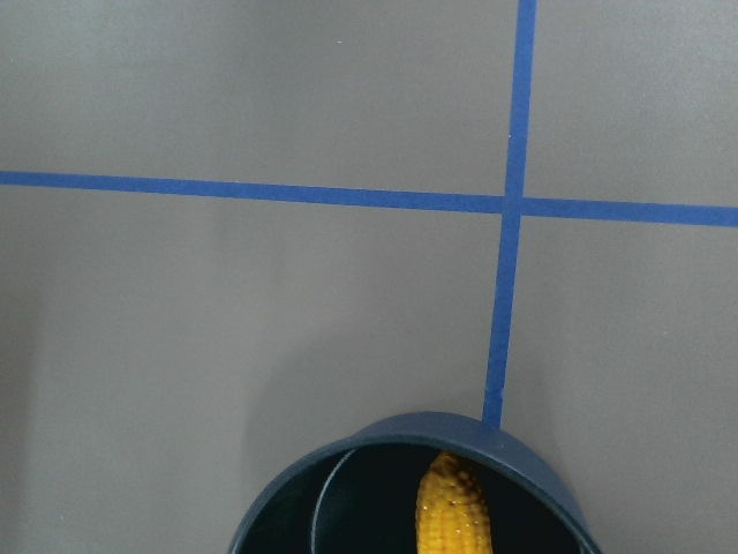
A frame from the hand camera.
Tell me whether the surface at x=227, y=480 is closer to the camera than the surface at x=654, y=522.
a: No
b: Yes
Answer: a
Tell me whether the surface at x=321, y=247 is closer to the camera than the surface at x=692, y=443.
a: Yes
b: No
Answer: b
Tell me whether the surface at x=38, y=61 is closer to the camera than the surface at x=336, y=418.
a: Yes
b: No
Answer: b
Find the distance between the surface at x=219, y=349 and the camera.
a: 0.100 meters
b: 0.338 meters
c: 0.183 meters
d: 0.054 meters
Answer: b
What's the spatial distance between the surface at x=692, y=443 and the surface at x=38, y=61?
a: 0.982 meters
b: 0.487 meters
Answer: b
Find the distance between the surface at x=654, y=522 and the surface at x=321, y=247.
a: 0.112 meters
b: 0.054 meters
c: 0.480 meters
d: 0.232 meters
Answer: d
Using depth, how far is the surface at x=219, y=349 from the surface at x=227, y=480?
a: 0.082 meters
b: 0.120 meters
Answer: a
